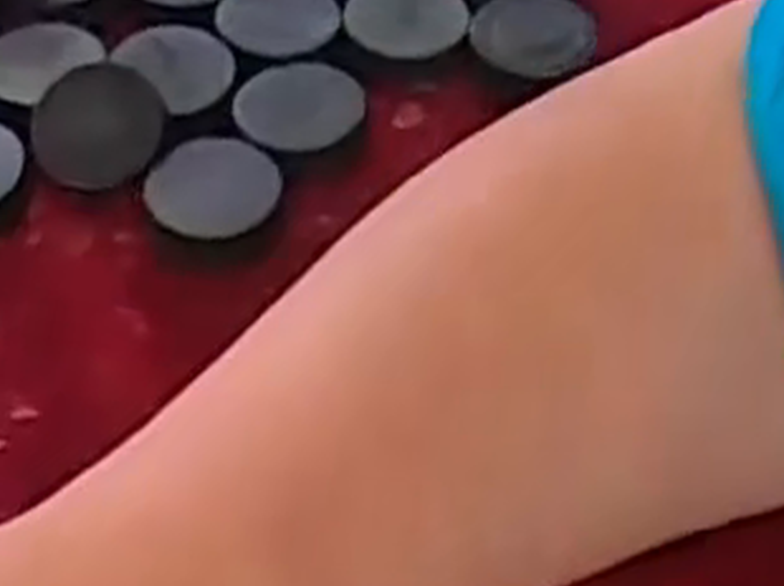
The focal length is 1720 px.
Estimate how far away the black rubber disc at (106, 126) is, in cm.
42.1
